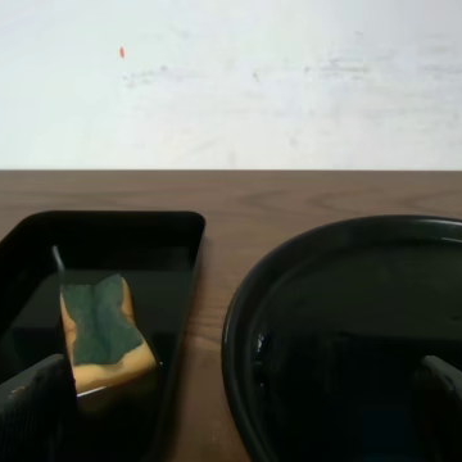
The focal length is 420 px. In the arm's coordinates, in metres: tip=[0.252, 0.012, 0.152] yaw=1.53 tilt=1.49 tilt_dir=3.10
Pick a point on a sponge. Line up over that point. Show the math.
Sponge: pixel (103, 326)
Spot straight below the gripper: below the picture
Offset right in the picture ≈ -0.101 m
Offset up in the picture ≈ 0.156 m
Picture right, in the arm's axes = (cos(yaw), sin(yaw)) = (cos(1.53), sin(1.53)) = (0.041, 0.999)
Picture up, in the arm's axes = (-sin(yaw), cos(yaw)) = (-0.999, 0.041)
Move = offset right · picture right + offset up · picture up = -0.101 · (0.041, 0.999) + 0.156 · (-0.999, 0.041) = (-0.160, -0.095) m
Target = tip + move = (0.252, 0.012) + (-0.160, -0.095) = (0.092, -0.083) m
Length of the move = √((-0.160)² + (-0.095)²) = 0.186 m
Lined up to begin with (within 0.02 m)? 0.186 ≥ 0.02, so no
